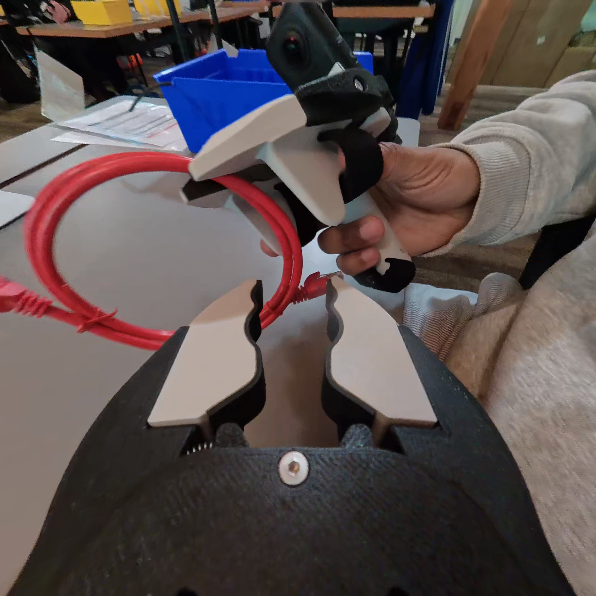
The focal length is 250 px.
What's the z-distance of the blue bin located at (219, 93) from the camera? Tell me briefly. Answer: About 13.4 in from the camera.
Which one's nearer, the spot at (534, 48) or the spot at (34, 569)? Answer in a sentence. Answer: The spot at (34, 569) is in front.
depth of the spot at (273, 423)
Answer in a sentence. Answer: It's roughly 6.6 in from the lens.
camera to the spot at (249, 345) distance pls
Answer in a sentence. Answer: I'd estimate 3.3 in.
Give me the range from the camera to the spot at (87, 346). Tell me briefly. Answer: Somewhere near 8.2 in.
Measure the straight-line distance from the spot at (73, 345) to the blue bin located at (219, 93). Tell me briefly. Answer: approx 13.9 in
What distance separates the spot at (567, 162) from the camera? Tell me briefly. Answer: Around 7.4 in.
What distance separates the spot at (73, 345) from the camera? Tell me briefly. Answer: Estimated at 8.2 in.
